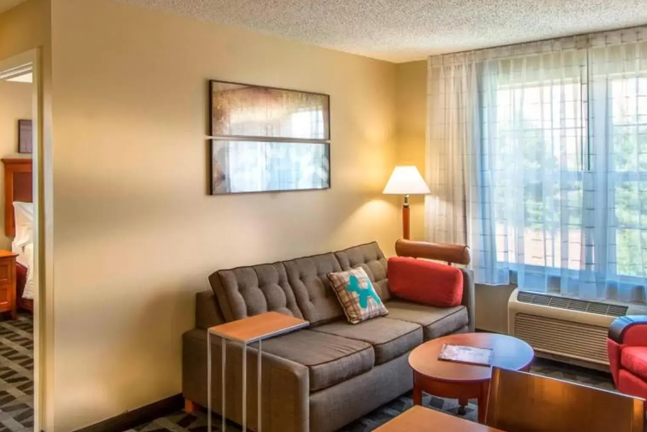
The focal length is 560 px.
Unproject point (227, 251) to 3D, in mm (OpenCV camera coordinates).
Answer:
(-693, 235, 3969)

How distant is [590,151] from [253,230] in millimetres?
2621

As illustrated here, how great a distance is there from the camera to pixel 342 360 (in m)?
3.34

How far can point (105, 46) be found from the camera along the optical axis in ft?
10.2

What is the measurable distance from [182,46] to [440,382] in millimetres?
2521

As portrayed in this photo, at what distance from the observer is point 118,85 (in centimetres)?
319

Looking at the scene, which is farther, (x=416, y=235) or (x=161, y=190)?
(x=416, y=235)

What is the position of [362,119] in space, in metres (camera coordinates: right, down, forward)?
(0.34, -0.91, 5.21)

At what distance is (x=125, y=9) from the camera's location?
319 cm

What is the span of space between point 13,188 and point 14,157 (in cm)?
32

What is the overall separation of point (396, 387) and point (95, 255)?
6.69ft

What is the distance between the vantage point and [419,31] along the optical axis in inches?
166

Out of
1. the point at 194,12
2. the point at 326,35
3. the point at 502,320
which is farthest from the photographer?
the point at 502,320

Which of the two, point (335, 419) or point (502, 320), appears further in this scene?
point (502, 320)

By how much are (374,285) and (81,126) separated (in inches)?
103

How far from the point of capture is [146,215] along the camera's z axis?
3395mm

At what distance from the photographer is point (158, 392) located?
356 cm

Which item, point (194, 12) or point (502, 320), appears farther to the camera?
point (502, 320)

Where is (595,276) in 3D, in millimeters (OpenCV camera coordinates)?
(2011, 424, 4569)

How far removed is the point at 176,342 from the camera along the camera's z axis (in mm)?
3645

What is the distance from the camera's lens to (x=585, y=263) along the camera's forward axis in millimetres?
4589

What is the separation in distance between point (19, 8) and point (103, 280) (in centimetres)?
170

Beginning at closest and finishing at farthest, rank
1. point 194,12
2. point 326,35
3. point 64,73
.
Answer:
point 64,73
point 194,12
point 326,35
